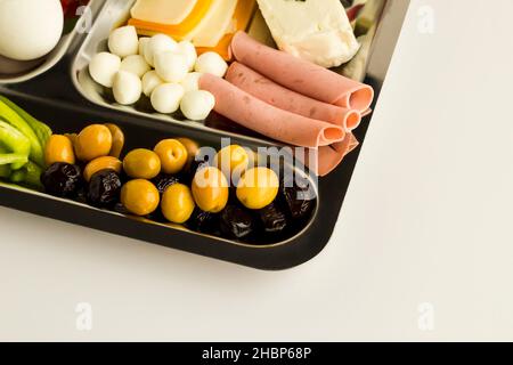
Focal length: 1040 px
need width of the yellow olive at (210,189)
(in mm) No need to be exact.
18 millimetres.
From this photo, how wide is the pink salami roll at (269,116), in mm? No need to be exact.
17 millimetres.
Find the real distance, not the image one, between the yellow olive at (210,189) and the black olive at (298,196). (in mm) No need to be exact.
47 millimetres.
Quick check: width of the black olive at (298,196), in mm? No need to be exact.
18 millimetres.
Please report the distance between the lens and the yellow olive at (210,189). (in mm) No need to be exact.
546 millimetres.
Width of the small white cheese ball at (104,69) please. (in mm) No need to be exact.
17 millimetres.
